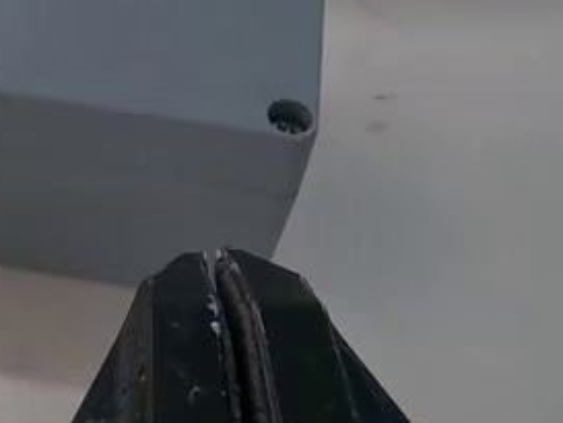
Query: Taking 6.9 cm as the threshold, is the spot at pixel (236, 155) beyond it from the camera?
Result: Yep
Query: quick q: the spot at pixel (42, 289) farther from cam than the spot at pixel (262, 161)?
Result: Yep
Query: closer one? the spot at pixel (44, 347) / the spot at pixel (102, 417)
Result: The spot at pixel (102, 417)
